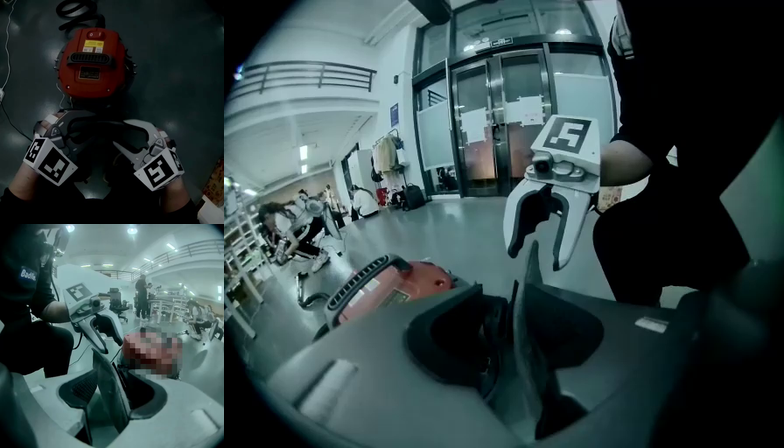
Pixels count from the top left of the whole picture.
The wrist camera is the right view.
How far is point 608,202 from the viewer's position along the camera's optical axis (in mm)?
1341

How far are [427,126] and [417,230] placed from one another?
6.719 ft

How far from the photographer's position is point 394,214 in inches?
75.83

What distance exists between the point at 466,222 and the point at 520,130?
1476mm

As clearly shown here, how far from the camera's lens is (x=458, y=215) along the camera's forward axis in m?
1.601

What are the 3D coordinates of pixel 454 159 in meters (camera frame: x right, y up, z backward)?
(-0.827, 1.047, -2.043)

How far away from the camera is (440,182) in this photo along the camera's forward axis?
2472 mm

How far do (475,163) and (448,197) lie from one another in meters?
0.824

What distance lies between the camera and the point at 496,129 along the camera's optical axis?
5.689 ft

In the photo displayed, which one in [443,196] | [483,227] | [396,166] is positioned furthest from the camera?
[443,196]

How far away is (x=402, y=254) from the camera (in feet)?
3.122

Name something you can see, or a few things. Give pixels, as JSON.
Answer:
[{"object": "vacuum cleaner", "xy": [390, 284]}]

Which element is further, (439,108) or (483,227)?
(439,108)

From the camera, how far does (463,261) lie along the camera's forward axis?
86.8 cm

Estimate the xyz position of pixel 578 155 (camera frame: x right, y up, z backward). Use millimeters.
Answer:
(92, 82, -142)

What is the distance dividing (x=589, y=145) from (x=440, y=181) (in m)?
2.807

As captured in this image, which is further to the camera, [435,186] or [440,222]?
[435,186]

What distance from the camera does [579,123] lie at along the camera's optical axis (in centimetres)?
14.9
